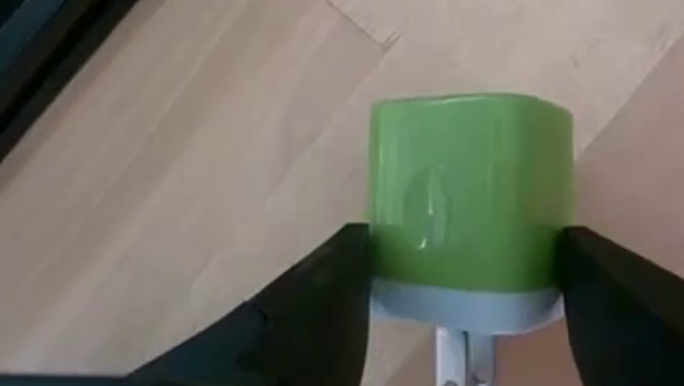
distance from camera to the point at x=234, y=145? (Unit: cm) Number only.
13.4

is the point at x=584, y=109 nearer to camera compared to the point at x=396, y=187
Answer yes or no.
No

what is distance of the point at x=59, y=69 to the camera
(Unit: cm) Number only.
13.8

From where this photo was taken, how far away is the point at x=122, y=232? (Unit: cm) Number only.
13.7

Tell me whether the point at x=553, y=307 is closer to the camera than the point at x=308, y=383. Answer yes or no.
No

